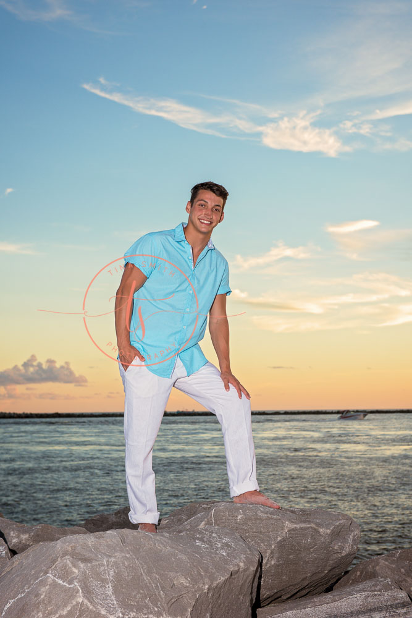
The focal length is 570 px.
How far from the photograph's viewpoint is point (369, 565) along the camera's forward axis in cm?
507

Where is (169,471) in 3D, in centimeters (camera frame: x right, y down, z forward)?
(-119, 529, 1866)

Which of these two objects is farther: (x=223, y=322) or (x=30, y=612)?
(x=223, y=322)

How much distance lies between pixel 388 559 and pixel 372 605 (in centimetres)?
146

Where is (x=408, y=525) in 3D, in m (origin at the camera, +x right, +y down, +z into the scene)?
(3.86, 4.13, 10.91)

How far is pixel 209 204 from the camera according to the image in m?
4.71

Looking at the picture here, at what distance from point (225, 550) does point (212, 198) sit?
2676 mm

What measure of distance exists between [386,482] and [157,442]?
2029cm

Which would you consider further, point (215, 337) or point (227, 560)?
point (215, 337)

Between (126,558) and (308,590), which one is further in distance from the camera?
(308,590)

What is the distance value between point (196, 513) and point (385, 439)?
32.3 metres

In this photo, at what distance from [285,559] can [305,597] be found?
68 cm

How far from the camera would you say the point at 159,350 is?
4590 mm

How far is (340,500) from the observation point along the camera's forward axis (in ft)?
44.4

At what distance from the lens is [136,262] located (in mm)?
4555

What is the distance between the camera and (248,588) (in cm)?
351

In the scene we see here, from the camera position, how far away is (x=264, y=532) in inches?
171

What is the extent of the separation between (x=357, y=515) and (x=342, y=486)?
3840mm

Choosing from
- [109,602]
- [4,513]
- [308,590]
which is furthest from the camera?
[4,513]

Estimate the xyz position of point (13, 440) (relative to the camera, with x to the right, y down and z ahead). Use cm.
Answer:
(-1269, 871, 3778)

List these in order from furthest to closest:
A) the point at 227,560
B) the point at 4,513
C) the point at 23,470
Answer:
1. the point at 23,470
2. the point at 4,513
3. the point at 227,560

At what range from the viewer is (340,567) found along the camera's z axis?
4.86 meters

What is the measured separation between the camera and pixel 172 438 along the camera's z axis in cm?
3794
